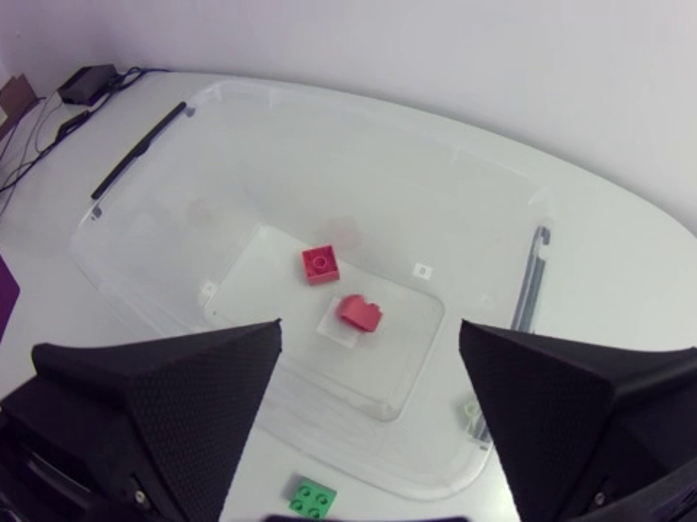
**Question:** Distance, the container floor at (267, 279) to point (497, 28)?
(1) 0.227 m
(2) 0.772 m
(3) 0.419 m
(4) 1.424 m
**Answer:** 3

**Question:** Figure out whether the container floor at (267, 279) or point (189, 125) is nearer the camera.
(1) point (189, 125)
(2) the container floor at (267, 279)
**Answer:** 1

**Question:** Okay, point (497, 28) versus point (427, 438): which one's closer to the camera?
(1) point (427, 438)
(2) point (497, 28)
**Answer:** 1

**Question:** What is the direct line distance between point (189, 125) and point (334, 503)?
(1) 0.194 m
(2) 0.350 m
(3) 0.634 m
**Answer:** 2

